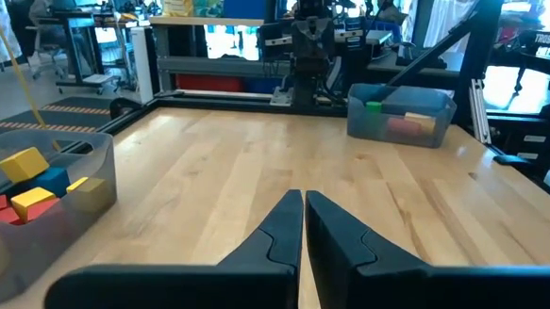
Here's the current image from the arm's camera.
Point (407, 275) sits 4.1 cm from the camera.
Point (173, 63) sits 276.6 cm from the camera.
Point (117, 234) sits 33.6 cm from the camera.
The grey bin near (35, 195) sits 33.9 cm from the camera.
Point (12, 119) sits 277.6 cm from the camera.
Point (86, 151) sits 41.0 cm from the camera.
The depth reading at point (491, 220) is 37.4 cm.
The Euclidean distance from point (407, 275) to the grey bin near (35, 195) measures 41.5 cm.
